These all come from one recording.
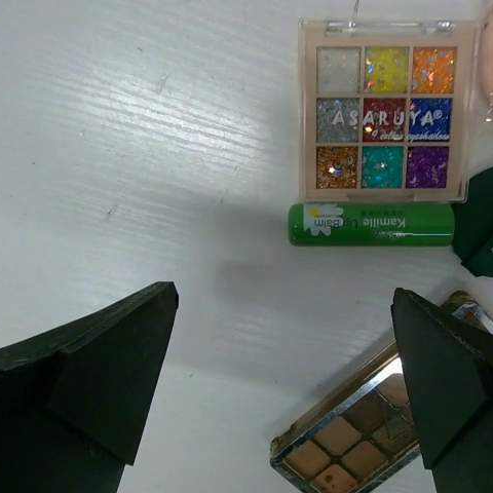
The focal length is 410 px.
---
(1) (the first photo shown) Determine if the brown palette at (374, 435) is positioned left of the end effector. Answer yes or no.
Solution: no
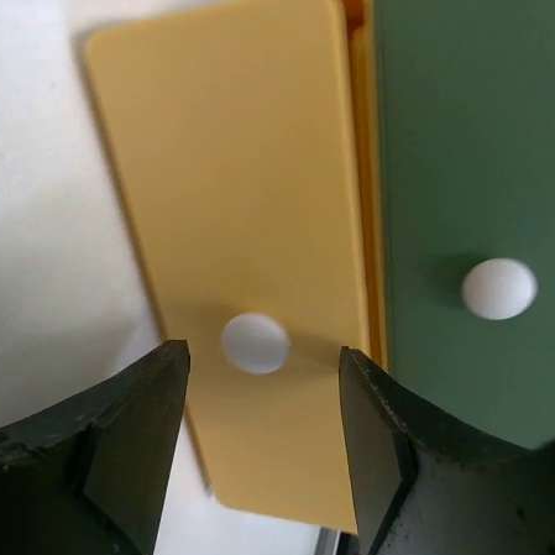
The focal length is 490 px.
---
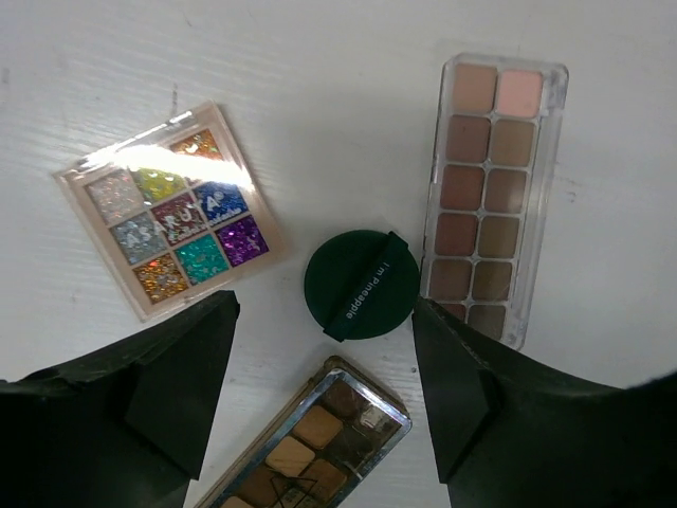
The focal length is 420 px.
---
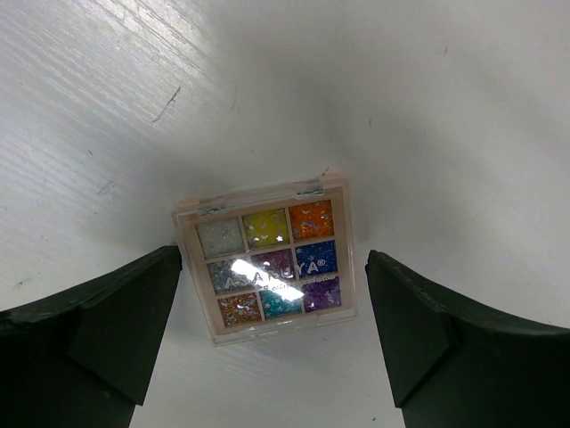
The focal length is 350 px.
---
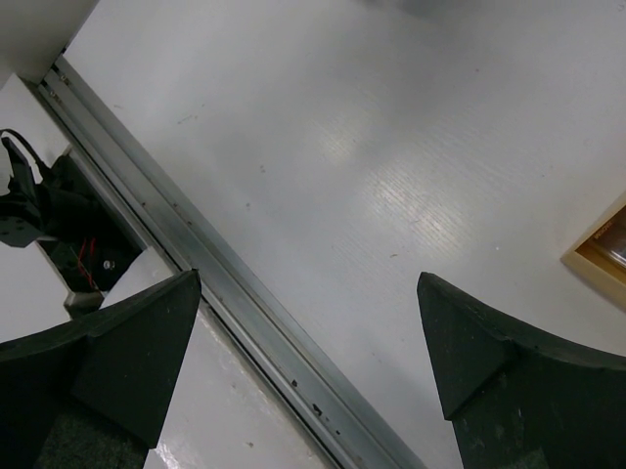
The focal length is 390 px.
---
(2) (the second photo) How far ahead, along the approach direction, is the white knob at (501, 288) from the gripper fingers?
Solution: Around 1.7cm forward.
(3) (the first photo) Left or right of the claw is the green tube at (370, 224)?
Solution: Right, judging by the image.
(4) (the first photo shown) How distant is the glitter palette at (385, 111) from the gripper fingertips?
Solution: Approximately 8.7cm.
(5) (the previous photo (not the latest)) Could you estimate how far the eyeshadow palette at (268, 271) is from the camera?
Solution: Maybe 15.9cm.
